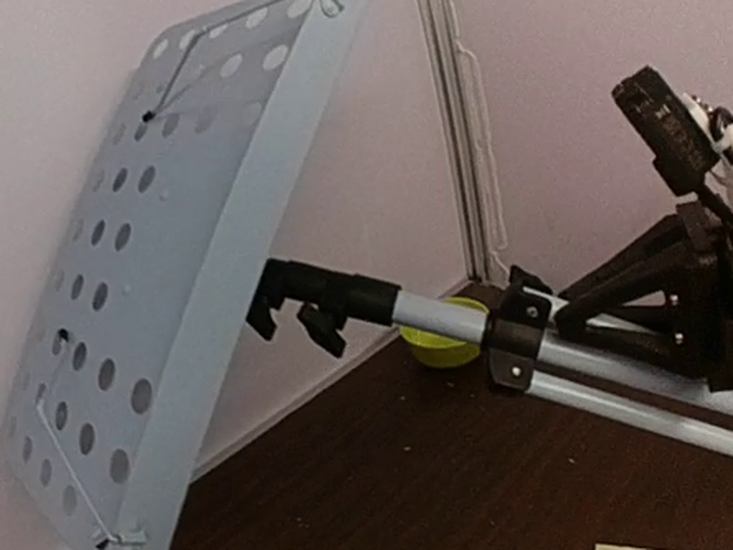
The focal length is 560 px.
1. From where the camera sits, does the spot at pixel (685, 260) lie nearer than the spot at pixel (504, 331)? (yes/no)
Yes.
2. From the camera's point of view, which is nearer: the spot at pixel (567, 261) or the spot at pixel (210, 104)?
The spot at pixel (210, 104).
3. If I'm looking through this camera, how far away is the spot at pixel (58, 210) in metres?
Around 0.468 metres.
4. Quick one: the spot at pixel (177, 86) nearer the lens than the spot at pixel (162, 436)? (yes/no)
No.
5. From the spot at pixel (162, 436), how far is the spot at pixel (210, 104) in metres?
Around 0.184 metres.
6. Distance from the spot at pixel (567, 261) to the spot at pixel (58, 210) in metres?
Around 0.671 metres.
